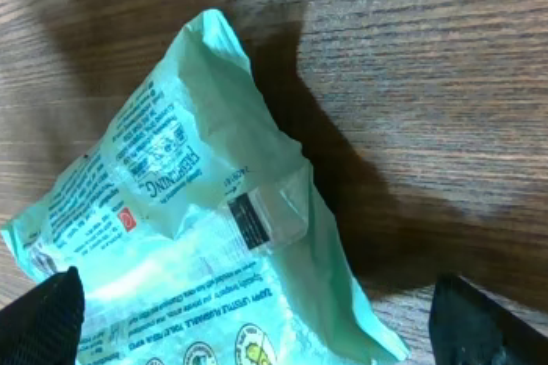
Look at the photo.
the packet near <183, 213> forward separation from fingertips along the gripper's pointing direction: 20 millimetres.
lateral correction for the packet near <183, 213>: Left.
